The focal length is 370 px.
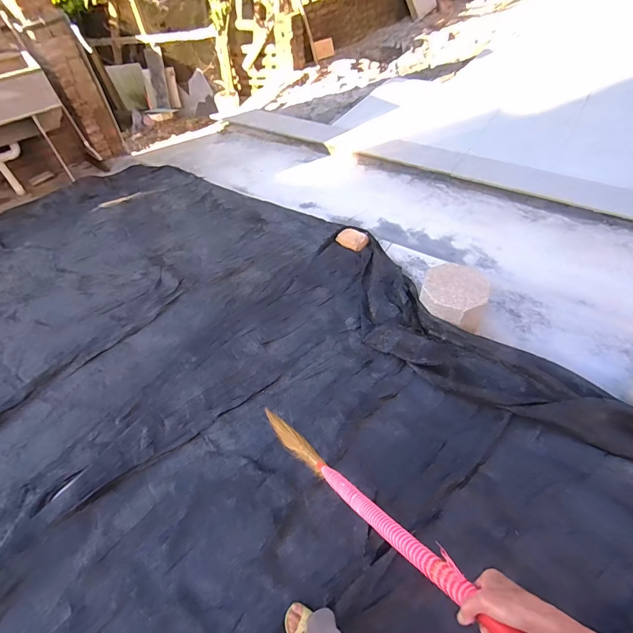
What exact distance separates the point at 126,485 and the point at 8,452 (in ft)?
1.750

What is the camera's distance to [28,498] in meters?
1.311

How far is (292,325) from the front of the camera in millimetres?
1722

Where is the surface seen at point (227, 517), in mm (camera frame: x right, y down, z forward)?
(-302, 679, 1245)

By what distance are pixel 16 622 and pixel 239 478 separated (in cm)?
74.0

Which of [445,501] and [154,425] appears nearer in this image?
[445,501]

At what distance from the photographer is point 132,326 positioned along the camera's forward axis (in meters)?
1.787

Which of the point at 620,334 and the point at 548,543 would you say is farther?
the point at 620,334

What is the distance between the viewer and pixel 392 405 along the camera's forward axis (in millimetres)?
1465

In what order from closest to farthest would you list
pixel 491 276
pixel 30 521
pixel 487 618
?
pixel 487 618 → pixel 30 521 → pixel 491 276

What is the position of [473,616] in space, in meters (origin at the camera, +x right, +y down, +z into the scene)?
(0.191, 0.365, 0.447)

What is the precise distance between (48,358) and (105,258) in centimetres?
66.5

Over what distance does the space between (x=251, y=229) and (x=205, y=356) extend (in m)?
0.917

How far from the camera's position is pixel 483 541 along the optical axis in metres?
1.138

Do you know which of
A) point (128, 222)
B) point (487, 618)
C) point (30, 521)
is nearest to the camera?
point (487, 618)

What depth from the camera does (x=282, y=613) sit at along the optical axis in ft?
3.528

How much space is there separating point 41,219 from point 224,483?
2.137m

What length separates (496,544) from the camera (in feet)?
3.696

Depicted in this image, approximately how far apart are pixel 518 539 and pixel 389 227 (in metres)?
1.690

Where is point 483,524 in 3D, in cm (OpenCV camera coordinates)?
(53.2, 66.3, 117.0)

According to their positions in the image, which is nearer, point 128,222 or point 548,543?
point 548,543

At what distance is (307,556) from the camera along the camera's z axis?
3.781ft

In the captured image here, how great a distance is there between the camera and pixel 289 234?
2200 millimetres
